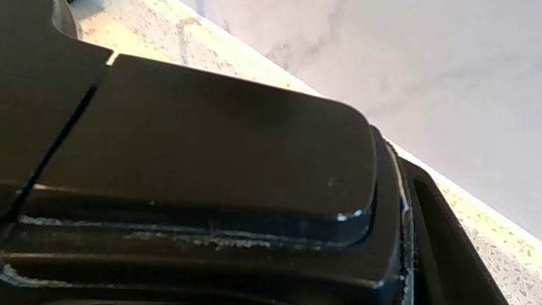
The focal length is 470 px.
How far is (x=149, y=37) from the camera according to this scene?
1.344ft

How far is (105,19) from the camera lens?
1.409 ft

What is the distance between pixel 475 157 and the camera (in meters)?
0.26

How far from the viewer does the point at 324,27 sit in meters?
0.29

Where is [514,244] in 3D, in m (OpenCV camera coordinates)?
(0.138, 0.052, 0.249)

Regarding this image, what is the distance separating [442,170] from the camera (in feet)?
0.91

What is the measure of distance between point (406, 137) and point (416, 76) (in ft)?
0.14

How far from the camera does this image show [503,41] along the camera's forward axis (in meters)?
0.21

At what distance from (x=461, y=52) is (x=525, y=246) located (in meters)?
0.12

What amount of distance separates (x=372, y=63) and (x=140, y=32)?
0.22 m

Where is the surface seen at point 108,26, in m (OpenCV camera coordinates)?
(-0.139, -0.108, 0.426)

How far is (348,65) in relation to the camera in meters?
0.29

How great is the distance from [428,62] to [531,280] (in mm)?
135

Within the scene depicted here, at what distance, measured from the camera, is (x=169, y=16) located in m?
0.38

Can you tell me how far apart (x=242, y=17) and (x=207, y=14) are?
3.9 cm

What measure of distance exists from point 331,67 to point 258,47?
2.63 inches

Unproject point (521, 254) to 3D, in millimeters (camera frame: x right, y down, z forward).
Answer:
(141, 57, 246)

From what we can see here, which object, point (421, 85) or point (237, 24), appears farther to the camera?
point (237, 24)

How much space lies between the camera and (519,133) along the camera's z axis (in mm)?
228
